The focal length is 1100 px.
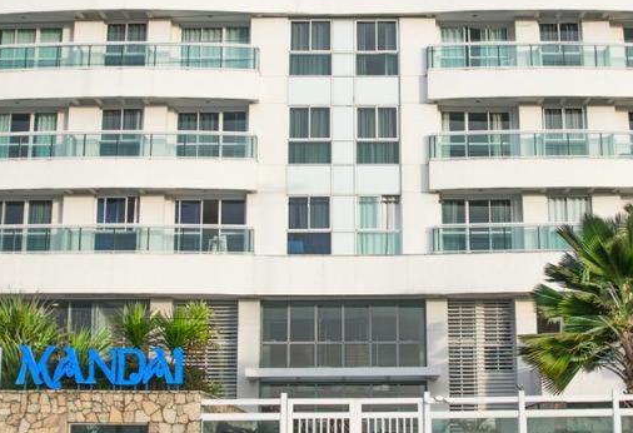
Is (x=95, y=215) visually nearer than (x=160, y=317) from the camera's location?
No

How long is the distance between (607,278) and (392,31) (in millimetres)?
17936

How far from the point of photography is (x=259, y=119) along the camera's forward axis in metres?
37.9

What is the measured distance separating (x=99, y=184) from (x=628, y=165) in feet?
57.9

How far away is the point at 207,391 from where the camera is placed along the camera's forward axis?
28253 millimetres

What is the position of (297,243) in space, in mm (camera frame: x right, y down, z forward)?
(-648, 900, 37123)

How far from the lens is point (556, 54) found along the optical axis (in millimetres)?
37609

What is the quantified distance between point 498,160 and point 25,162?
52.1 ft

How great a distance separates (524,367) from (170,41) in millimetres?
16468

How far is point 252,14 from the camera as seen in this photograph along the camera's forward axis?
126 ft

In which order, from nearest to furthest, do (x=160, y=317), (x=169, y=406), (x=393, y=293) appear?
1. (x=169, y=406)
2. (x=160, y=317)
3. (x=393, y=293)

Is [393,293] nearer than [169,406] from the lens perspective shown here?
No

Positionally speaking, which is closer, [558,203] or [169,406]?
[169,406]

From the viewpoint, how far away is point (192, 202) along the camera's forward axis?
3789cm

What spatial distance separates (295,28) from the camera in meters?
39.0

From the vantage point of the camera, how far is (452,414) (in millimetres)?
22105

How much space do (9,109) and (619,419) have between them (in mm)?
25393

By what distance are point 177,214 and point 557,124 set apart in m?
13.6

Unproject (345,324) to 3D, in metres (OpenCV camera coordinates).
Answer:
(0.99, 3.61, 36.84)

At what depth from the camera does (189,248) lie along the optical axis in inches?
1443

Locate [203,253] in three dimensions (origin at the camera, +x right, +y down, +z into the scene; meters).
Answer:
(-3.70, 1.20, 36.21)

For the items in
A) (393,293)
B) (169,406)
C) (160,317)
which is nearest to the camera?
(169,406)

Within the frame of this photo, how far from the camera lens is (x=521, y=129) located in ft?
124
